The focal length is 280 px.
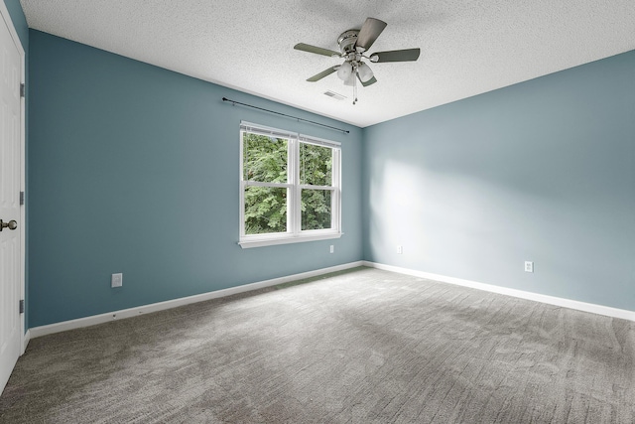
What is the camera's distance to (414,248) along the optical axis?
4.56 metres

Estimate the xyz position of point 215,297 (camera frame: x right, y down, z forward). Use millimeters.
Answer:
(-1235, 1036, 3406)

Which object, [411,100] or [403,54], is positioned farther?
[411,100]

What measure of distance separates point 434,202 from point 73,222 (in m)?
4.38

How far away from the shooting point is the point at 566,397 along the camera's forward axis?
1.65 m

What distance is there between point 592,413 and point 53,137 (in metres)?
4.26

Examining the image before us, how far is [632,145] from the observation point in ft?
8.97

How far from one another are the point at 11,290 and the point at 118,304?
99 cm

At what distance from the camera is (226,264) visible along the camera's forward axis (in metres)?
3.52

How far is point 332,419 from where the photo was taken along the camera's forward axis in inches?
57.9

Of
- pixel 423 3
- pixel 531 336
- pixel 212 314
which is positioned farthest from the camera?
pixel 212 314

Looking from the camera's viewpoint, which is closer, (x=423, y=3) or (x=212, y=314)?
(x=423, y=3)

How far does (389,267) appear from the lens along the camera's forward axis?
16.0 feet

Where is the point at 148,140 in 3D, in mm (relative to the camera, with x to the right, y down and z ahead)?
(-1764, -745, 2924)

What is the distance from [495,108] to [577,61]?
0.86 m

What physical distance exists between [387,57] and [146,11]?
193 cm

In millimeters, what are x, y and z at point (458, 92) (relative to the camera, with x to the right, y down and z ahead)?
(1883, -1586, 3734)

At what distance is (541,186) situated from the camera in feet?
10.8

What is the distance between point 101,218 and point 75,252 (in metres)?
0.35

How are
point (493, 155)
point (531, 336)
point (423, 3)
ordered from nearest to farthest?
1. point (423, 3)
2. point (531, 336)
3. point (493, 155)

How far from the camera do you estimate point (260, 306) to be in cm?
313

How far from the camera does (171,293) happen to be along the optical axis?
3.08 m
